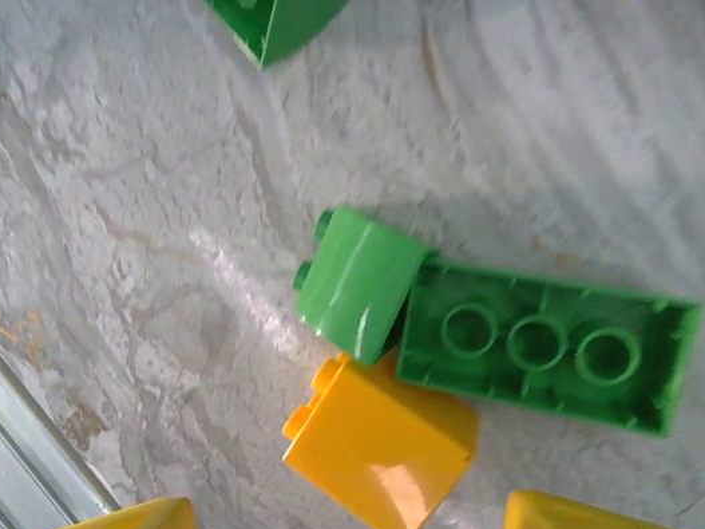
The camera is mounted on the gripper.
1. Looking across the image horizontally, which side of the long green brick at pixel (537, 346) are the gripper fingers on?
left
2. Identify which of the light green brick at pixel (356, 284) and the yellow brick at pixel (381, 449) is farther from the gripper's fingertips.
the light green brick
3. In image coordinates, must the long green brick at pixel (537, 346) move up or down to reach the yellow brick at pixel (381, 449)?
down
